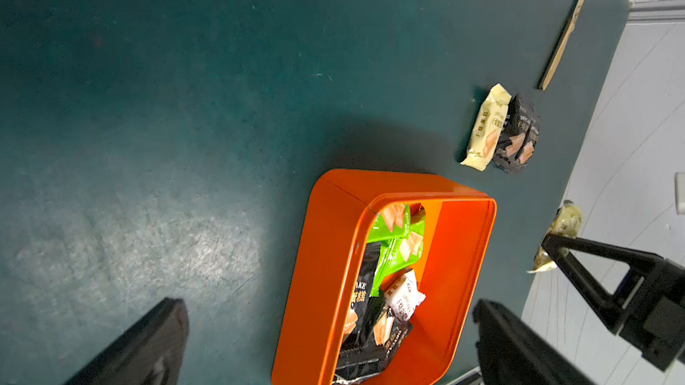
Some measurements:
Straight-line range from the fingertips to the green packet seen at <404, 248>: 20.0 centimetres.
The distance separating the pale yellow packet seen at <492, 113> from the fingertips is 30.6 centimetres.
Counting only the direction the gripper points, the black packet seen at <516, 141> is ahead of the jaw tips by 27.1 centimetres.
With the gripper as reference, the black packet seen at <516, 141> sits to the right.
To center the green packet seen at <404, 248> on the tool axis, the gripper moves 6.7 centimetres to the right and 11.6 centimetres down.
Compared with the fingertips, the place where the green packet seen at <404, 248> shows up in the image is higher.
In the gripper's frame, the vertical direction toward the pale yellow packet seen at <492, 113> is down.
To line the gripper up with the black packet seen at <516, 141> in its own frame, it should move 22.4 centimetres to the right and 7.4 centimetres down.
